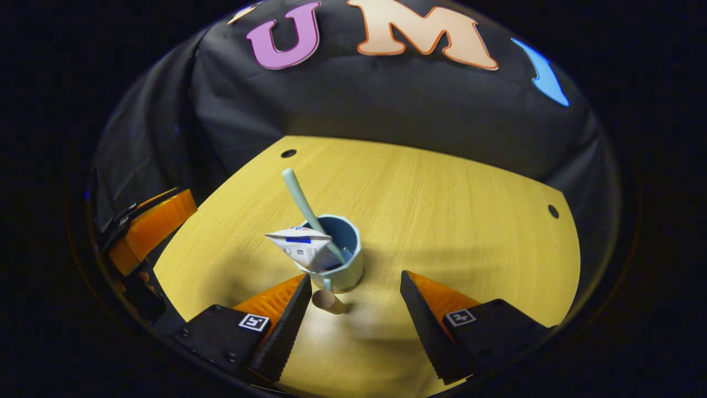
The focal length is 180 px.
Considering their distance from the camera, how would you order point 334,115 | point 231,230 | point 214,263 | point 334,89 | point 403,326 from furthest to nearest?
point 334,115 > point 334,89 > point 231,230 > point 214,263 > point 403,326

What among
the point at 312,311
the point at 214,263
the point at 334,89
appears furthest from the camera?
the point at 334,89

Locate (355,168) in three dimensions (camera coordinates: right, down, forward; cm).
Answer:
(0.3, -9.9, 43.9)

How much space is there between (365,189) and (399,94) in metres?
0.289

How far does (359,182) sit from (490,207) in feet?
1.020

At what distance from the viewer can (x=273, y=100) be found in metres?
0.442

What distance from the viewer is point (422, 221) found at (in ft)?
1.007

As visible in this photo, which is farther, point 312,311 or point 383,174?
point 383,174

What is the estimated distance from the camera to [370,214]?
333mm

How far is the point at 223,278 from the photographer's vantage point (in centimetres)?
24.5

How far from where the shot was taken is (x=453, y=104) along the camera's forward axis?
31.6 cm

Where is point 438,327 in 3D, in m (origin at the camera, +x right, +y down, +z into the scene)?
(0.044, 0.074, 0.063)

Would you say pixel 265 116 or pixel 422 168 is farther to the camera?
pixel 265 116

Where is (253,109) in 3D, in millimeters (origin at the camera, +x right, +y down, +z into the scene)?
(-353, -373, 464)

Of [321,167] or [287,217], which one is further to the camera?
[321,167]

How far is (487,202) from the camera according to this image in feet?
1.035

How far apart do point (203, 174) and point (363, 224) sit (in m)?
0.964

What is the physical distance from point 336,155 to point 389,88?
0.264 meters

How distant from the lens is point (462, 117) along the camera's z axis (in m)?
0.335

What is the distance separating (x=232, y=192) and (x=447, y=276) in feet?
1.856

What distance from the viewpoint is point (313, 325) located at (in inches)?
7.63

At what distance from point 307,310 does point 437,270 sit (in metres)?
0.211

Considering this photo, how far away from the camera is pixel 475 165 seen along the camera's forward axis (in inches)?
16.26
